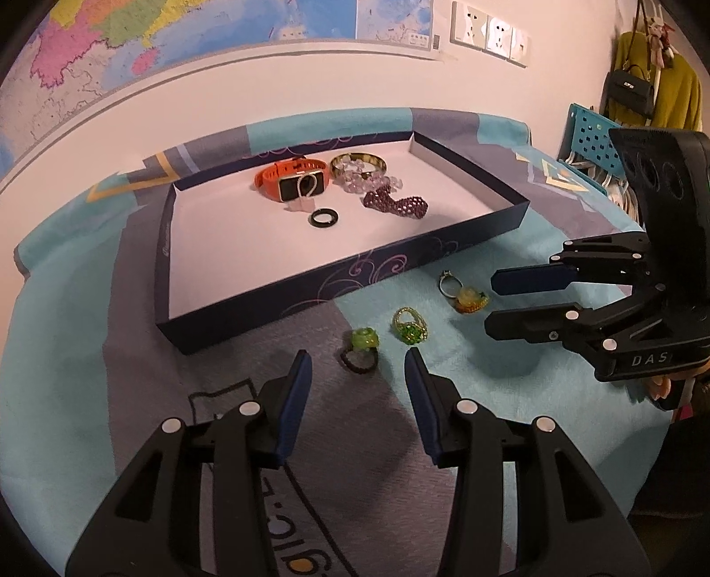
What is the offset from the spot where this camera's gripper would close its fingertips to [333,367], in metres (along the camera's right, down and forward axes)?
(-0.012, 0.007, 0.006)

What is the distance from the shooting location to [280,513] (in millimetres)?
85

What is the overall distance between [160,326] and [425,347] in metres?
0.142

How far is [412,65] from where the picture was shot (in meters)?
0.317

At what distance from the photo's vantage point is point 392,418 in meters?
0.120

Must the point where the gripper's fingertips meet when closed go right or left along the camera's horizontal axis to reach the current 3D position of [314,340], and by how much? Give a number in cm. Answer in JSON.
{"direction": "left", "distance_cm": 2.3}

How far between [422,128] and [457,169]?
0.566 ft

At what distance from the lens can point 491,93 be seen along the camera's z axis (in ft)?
1.331

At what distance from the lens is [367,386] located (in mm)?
131

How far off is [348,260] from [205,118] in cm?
29.2

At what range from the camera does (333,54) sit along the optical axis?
0.873 ft

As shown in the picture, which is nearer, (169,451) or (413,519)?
(169,451)

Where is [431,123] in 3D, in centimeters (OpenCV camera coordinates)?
(12.4, -27.7, 38.9)

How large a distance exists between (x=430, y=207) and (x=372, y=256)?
118 mm

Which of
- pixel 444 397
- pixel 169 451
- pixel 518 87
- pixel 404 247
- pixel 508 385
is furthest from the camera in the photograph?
pixel 518 87

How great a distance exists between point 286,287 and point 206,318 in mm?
46

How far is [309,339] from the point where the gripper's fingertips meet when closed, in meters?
0.031

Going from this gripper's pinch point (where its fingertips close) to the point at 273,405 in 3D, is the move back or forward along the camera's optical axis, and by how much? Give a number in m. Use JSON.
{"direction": "back", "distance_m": 0.051}

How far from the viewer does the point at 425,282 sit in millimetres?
178

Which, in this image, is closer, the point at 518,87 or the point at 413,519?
the point at 413,519

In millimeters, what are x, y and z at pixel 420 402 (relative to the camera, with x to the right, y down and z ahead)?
(21, 39, 85)

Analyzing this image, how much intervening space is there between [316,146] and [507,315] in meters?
0.253

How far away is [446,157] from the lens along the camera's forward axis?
281mm

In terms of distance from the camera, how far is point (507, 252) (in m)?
0.203

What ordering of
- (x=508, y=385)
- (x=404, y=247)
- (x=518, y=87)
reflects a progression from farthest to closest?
(x=518, y=87) → (x=404, y=247) → (x=508, y=385)

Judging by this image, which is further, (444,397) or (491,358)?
(491,358)

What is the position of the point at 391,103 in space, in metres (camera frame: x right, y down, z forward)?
(0.053, -0.287, 0.355)
